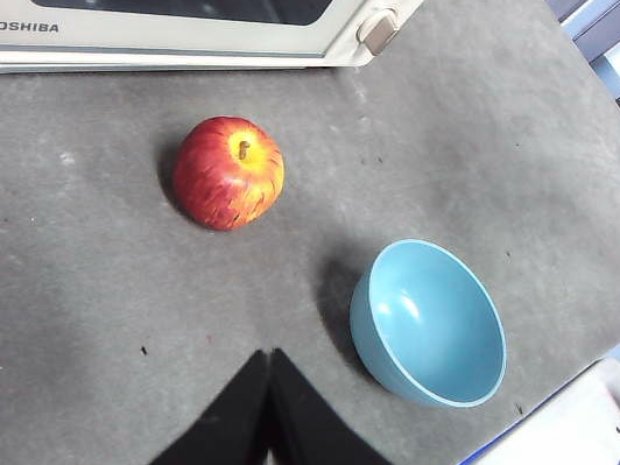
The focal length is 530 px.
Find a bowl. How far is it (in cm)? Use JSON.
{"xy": [428, 335], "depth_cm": 42.4}
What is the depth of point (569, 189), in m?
0.680
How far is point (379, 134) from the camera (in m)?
0.536
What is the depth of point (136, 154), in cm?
38.2
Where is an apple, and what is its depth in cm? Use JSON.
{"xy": [229, 171], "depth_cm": 33.7}
